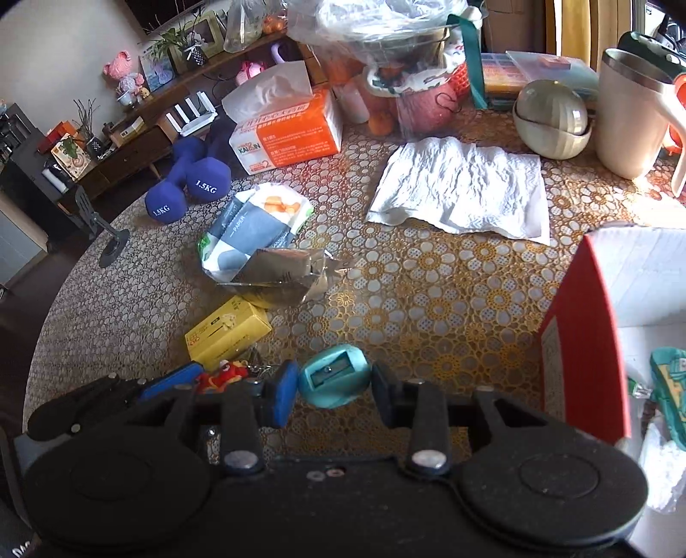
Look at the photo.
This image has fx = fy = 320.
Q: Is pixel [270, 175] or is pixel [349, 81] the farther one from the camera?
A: Pixel [270, 175]
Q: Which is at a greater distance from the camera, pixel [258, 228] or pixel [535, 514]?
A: Pixel [258, 228]
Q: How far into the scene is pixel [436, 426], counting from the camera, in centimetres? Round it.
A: 7 cm
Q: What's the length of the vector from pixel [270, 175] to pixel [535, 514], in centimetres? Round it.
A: 43 cm
